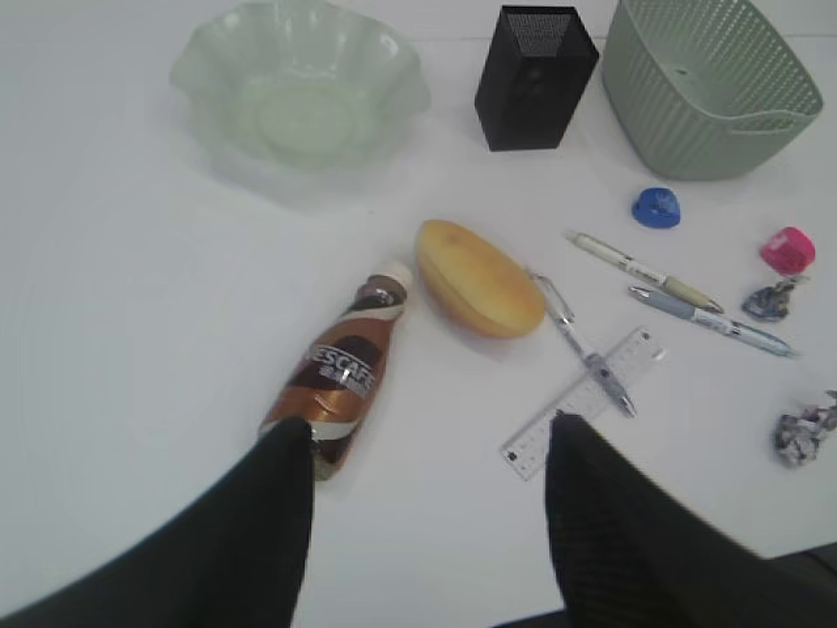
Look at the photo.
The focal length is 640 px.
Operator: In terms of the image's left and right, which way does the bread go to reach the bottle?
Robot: left
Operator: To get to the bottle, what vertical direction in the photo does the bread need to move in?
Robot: down
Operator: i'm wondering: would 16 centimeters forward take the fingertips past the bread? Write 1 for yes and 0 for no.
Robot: 0
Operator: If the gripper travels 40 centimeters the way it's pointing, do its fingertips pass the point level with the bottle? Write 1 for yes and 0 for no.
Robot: 1
